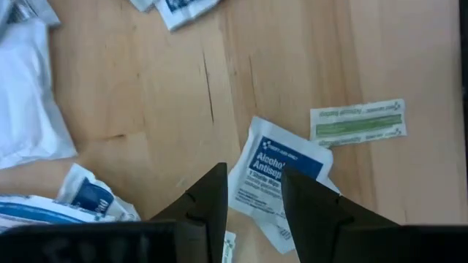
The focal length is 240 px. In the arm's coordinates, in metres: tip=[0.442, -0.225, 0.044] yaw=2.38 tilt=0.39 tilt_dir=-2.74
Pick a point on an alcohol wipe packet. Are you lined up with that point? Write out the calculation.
Alcohol wipe packet: pixel (275, 148)
Spot straight below the gripper: (248, 169)
Gap right in the picture ~ 0.014 m
Gap up in the picture ~ 0.011 m
Picture right, in the arm's axes = (cos(yaw), sin(yaw)) = (cos(2.38), sin(2.38)) = (-0.724, 0.690)
Picture up, in the arm's axes = (-sin(yaw), cos(yaw)) = (-0.690, -0.724)
Move = gap right * picture right + gap up * picture up = 0.014 * (-0.724, 0.690) + 0.011 * (-0.690, -0.724) = (-0.018, 0.002) m
New position = tip + move = (0.442, -0.225) + (-0.018, 0.002) = (0.424, -0.223) m
Length of the move = sqrt((-0.018)**2 + 0.002**2) = 0.018 m
Lined up (within 0.02 m)? 0.018 < 0.02, so yes
